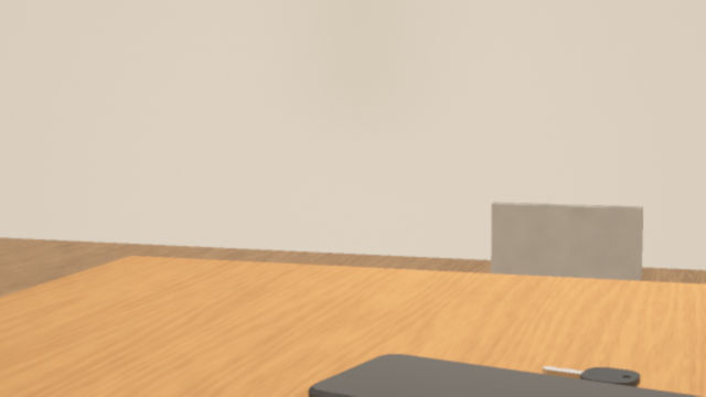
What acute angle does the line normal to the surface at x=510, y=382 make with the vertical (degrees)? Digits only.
0
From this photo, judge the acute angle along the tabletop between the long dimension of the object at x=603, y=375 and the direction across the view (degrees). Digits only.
29
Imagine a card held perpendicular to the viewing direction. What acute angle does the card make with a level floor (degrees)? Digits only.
84
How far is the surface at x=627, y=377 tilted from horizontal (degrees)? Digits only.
2
